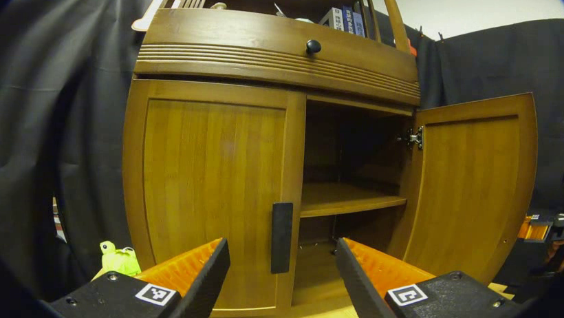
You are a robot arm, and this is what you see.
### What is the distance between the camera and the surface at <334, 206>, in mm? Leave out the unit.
376

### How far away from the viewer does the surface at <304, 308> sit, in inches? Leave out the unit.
15.2

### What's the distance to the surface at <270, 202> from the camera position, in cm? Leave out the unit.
30.9

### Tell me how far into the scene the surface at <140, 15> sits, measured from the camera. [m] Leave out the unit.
0.515

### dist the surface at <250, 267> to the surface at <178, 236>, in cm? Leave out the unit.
12.3

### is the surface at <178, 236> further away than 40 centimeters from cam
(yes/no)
no

